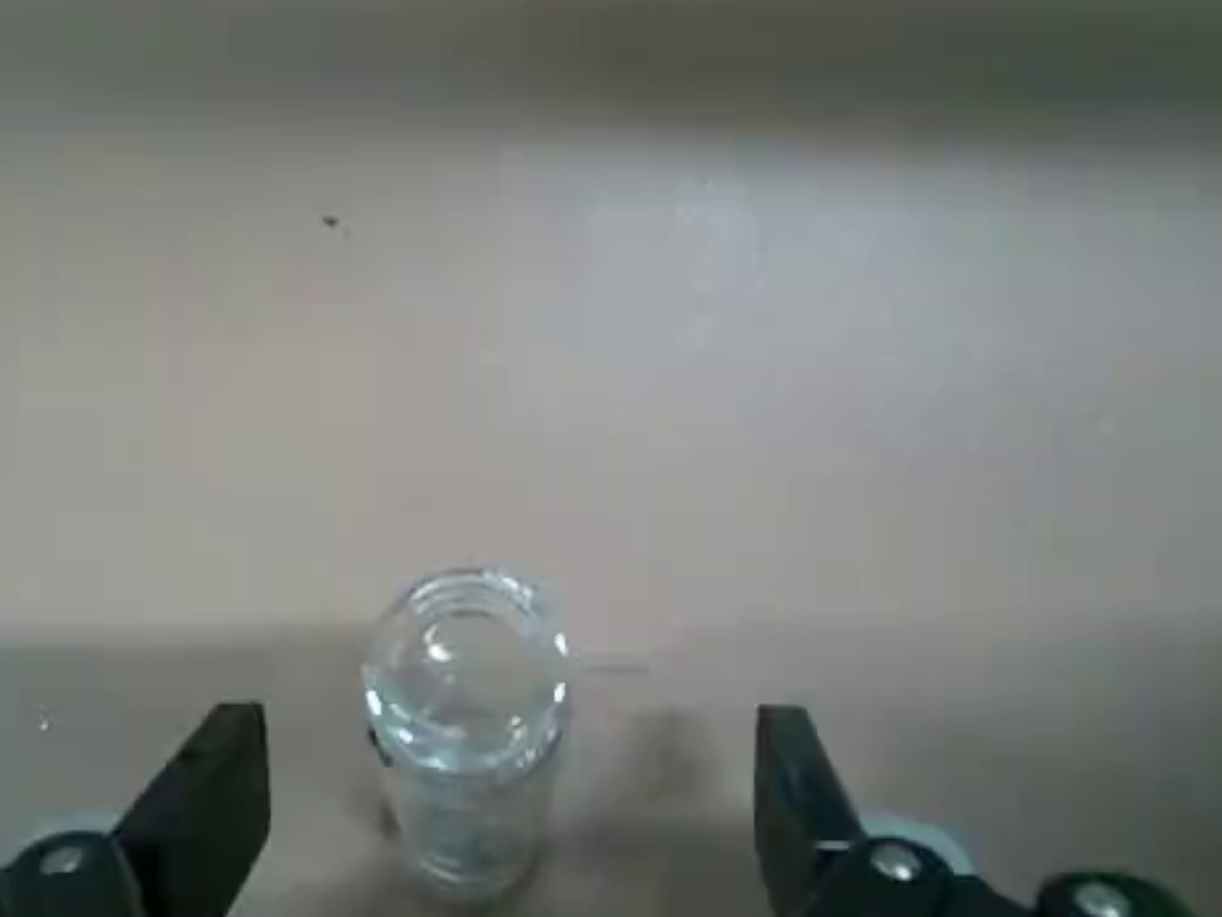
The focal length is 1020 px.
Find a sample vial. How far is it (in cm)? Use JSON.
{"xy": [474, 744], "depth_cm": 13.3}
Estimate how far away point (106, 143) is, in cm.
26.2
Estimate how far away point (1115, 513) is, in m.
0.22
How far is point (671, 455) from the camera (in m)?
0.22
